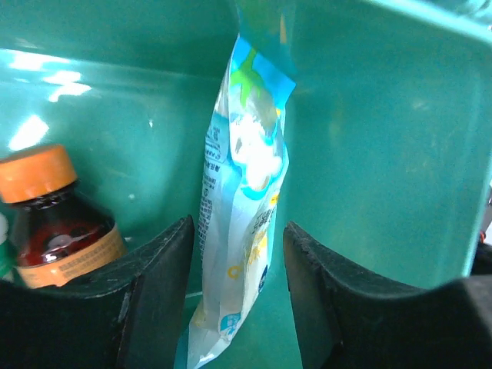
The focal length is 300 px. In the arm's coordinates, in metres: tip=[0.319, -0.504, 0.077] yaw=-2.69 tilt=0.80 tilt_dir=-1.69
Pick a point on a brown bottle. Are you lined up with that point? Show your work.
Brown bottle: pixel (64, 236)
Where the gripper would land if it went straight down: (236, 224)
Gap right in the picture ≈ -0.075 m
Gap up in the picture ≈ 0.005 m (measured parallel to the ground, though from here the point appears below the landing spot)
Picture right, in the arm's axes = (cos(yaw), sin(yaw)) = (cos(-2.69), sin(-2.69)) = (-0.900, -0.436)
Picture up, in the arm's axes = (-sin(yaw), cos(yaw)) = (0.436, -0.900)
Move = gap right * picture right + gap up * picture up = -0.075 * (-0.900, -0.436) + 0.005 * (0.436, -0.900) = (0.070, 0.028) m
Goal = tip + move = (0.319, -0.504) + (0.070, 0.028) = (0.389, -0.476) m
Length of the move = sqrt(0.070^2 + 0.028^2) = 0.075 m
Lined up (within 0.02 m)? 0.075 >= 0.02, so no
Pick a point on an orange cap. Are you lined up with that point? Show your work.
Orange cap: pixel (40, 171)
Where the gripper would land if it went straight down: (236, 224)
Gap right in the picture ≈ -0.080 m
Gap up in the picture ≈ 0.031 m
Picture right, in the arm's axes = (cos(yaw), sin(yaw)) = (cos(-2.69), sin(-2.69)) = (-0.900, -0.436)
Picture up, in the arm's axes = (-sin(yaw), cos(yaw)) = (0.436, -0.900)
Move = gap right * picture right + gap up * picture up = -0.080 * (-0.900, -0.436) + 0.031 * (0.436, -0.900) = (0.086, 0.007) m
Goal = tip + move = (0.319, -0.504) + (0.086, 0.007) = (0.405, -0.497) m
Length of the move = sqrt(0.086^2 + 0.007^2) = 0.086 m
Lined up (within 0.02 m)? 0.086 >= 0.02, so no
